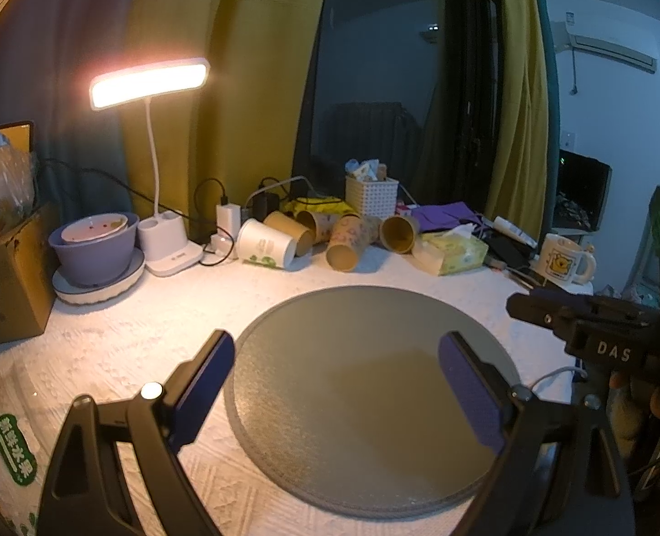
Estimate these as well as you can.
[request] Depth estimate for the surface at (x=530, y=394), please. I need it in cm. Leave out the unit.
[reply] 6
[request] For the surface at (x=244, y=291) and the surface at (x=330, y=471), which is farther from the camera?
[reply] surface at (x=244, y=291)
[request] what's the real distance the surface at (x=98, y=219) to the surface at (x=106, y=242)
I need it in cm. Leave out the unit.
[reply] 12
